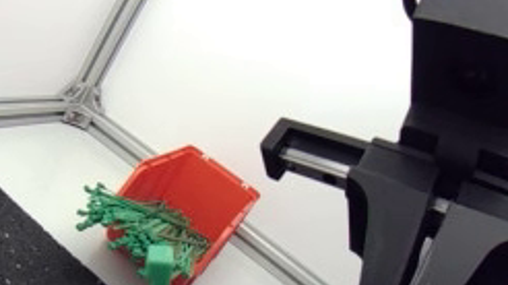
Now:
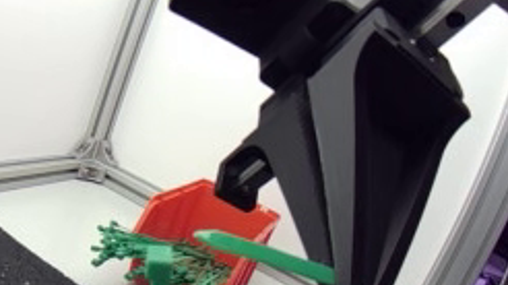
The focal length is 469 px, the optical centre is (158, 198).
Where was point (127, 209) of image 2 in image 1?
[108, 160]
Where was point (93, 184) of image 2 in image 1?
[77, 130]
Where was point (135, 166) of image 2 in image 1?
[121, 117]
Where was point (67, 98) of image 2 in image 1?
[64, 41]
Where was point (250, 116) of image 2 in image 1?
[246, 89]
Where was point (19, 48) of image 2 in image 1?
out of view
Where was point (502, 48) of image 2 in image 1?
out of view
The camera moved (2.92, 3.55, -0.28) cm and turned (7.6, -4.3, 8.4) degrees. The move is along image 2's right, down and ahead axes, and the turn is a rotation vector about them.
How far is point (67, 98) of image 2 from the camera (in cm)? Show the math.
Same point in image 1: (64, 41)
Lens distortion: too large to triangulate
Depth by eye ≈ 85.9 cm
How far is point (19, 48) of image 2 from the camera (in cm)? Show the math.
Same point in image 1: out of view, so can't triangulate
Depth by eye ≈ 70.1 cm
